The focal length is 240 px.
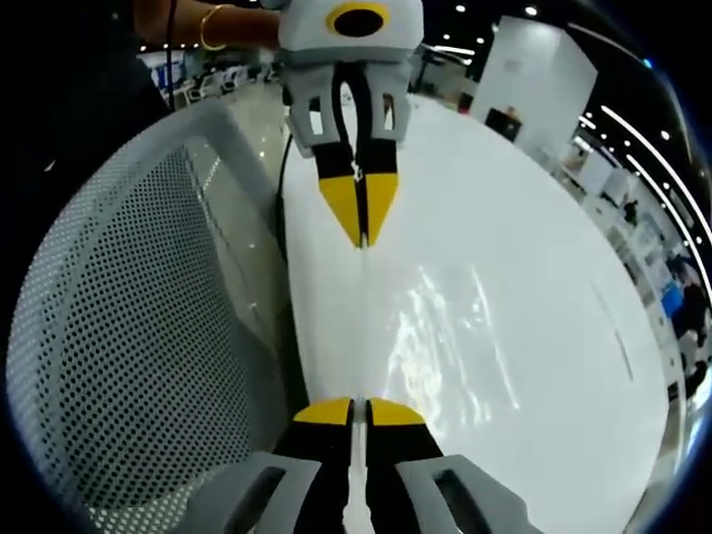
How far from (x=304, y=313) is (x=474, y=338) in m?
0.163

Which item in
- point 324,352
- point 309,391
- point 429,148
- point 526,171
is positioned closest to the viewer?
point 309,391

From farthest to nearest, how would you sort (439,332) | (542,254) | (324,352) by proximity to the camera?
1. (542,254)
2. (439,332)
3. (324,352)

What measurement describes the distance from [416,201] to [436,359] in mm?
231

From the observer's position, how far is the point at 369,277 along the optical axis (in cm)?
23.0

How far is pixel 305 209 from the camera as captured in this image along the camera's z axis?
0.899ft

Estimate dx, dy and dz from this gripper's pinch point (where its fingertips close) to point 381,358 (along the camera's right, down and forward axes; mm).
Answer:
(8, 5, 56)

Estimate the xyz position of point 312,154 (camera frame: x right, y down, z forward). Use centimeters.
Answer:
(-2.6, -7.7, 12.3)

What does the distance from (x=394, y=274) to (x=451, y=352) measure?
0.095m

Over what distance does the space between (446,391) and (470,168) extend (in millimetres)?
508

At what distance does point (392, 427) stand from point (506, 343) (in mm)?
196

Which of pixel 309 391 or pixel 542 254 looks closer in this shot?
pixel 309 391

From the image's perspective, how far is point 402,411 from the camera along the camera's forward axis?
0.091 m

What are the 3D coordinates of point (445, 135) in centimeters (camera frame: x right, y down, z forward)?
(29.0, -48.6, 62.0)

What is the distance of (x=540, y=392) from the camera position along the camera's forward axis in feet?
0.584

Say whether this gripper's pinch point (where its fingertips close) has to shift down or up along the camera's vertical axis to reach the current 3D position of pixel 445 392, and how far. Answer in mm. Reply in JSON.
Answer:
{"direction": "down", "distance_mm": 36}

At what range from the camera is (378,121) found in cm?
11.7

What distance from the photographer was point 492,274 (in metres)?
0.264

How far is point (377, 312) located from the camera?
20.8 cm

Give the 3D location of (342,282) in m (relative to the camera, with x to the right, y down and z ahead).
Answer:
(-0.014, -0.002, 0.221)

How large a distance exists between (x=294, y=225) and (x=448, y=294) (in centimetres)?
18.5

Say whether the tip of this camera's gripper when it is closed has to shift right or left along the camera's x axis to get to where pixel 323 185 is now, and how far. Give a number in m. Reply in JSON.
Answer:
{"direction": "left", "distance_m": 0.031}

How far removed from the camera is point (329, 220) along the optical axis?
0.269 meters

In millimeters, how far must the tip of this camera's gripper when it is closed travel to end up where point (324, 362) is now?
60

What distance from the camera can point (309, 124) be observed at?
4.54 inches

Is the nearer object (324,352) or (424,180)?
(324,352)
